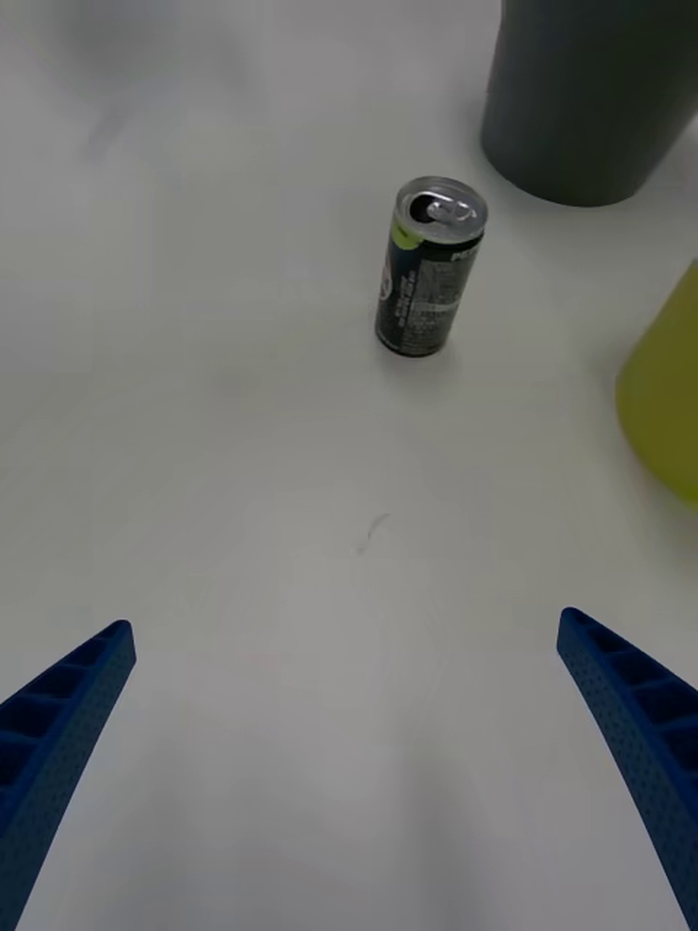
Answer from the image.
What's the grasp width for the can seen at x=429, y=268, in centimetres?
Roughly 4.9 cm

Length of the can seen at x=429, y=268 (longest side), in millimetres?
Roughly 111 mm

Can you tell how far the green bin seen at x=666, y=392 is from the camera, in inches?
Roughly 12.9 in

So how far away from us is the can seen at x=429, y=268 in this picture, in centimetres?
Roughly 31.7 cm

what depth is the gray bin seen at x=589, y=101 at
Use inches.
Roughly 15.8 in

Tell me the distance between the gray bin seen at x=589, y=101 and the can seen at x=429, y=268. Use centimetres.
Roughly 21.5 cm

